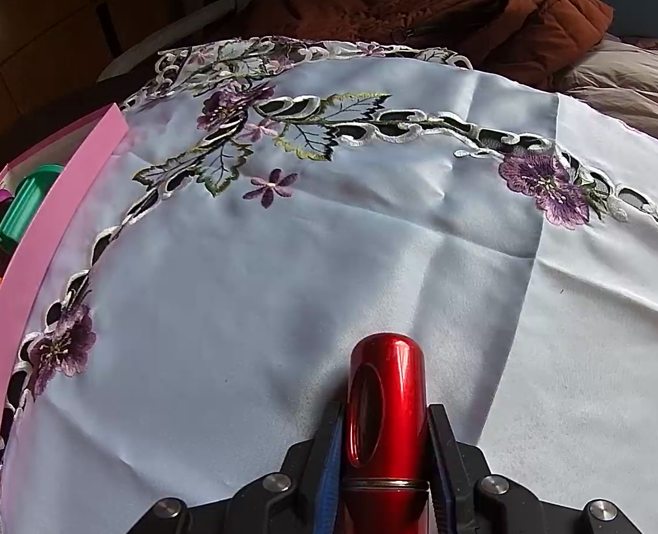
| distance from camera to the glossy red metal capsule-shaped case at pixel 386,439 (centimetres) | 9.4 |
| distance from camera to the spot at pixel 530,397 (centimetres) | 11.2 |
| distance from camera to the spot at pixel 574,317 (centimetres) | 12.8 |
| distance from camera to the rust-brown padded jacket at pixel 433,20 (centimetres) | 42.4 |
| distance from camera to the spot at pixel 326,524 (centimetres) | 7.0 |
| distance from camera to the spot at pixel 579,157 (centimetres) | 18.8 |
